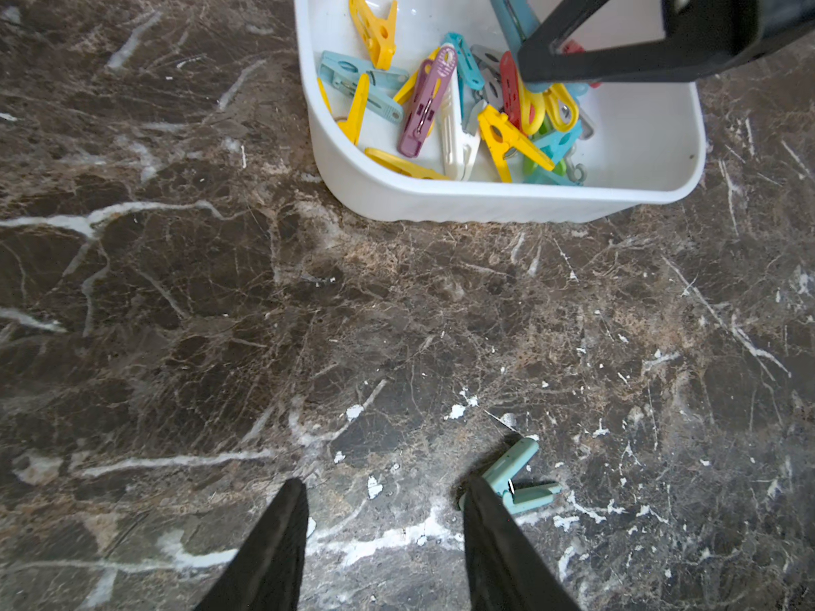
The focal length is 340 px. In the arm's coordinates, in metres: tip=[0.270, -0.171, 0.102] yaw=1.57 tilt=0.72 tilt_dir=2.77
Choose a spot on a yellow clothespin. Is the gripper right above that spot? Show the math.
Yellow clothespin: pixel (502, 136)
Going straight down, the gripper lands at: (331, 441)
Error right in the picture ≈ 0.096 m
Error up in the picture ≈ 0.167 m
Picture right, in the arm's axes = (cos(yaw), sin(yaw)) = (cos(1.57), sin(1.57)) = (0.001, 1.000)
Picture up, in the arm's axes = (-sin(yaw), cos(yaw)) = (-1.000, 0.001)
Move = error right · picture right + error up · picture up = 0.096 · (0.001, 1.000) + 0.167 · (-1.000, 0.001) = (-0.167, 0.096) m
New position = tip + move = (0.270, -0.171) + (-0.167, 0.096) = (0.103, -0.075) m
Length of the move = √((-0.167)² + 0.096²) = 0.193 m
Lined up (within 0.02 m)? 0.193 ≥ 0.02, so no
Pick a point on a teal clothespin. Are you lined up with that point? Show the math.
Teal clothespin: pixel (522, 499)
Going straight down, the gripper lands at: (331, 441)
Error right in the picture ≈ 0.110 m
Error up in the picture ≈ -0.034 m
Picture right, in the arm's axes = (cos(yaw), sin(yaw)) = (cos(1.57), sin(1.57)) = (0.001, 1.000)
Picture up, in the arm's axes = (-sin(yaw), cos(yaw)) = (-1.000, 0.001)
Move = error right · picture right + error up · picture up = 0.110 · (0.001, 1.000) + (-0.034) · (-1.000, 0.001) = (0.034, 0.110) m
New position = tip + move = (0.270, -0.171) + (0.034, 0.110) = (0.304, -0.061) m
Length of the move = √(0.034² + 0.110²) = 0.115 m
Lined up (within 0.02 m)? 0.115 ≥ 0.02, so no
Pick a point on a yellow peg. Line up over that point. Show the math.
Yellow peg: pixel (563, 94)
Going straight down, the gripper lands at: (331, 441)
Error right in the picture ≈ 0.132 m
Error up in the picture ≈ 0.192 m
Picture right, in the arm's axes = (cos(yaw), sin(yaw)) = (cos(1.57), sin(1.57)) = (0.001, 1.000)
Picture up, in the arm's axes = (-sin(yaw), cos(yaw)) = (-1.000, 0.001)
Move = error right · picture right + error up · picture up = 0.132 · (0.001, 1.000) + 0.192 · (-1.000, 0.001) = (-0.192, 0.132) m
New position = tip + move = (0.270, -0.171) + (-0.192, 0.132) = (0.078, -0.039) m
Length of the move = √((-0.192)² + 0.132²) = 0.233 m
Already lined up (within 0.02 m)? 0.233 ≥ 0.02, so no
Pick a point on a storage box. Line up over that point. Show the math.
Storage box: pixel (641, 158)
Going straight down, the gripper lands at: (331, 441)
Error right in the picture ≈ 0.207 m
Error up in the picture ≈ 0.171 m
Picture right, in the arm's axes = (cos(yaw), sin(yaw)) = (cos(1.57), sin(1.57)) = (0.001, 1.000)
Picture up, in the arm's axes = (-sin(yaw), cos(yaw)) = (-1.000, 0.001)
Move = error right · picture right + error up · picture up = 0.207 · (0.001, 1.000) + 0.171 · (-1.000, 0.001) = (-0.171, 0.207) m
New position = tip + move = (0.270, -0.171) + (-0.171, 0.207) = (0.099, 0.036) m
Length of the move = √((-0.171)² + 0.207²) = 0.268 m
Already lined up (within 0.02 m)? 0.268 ≥ 0.02, so no
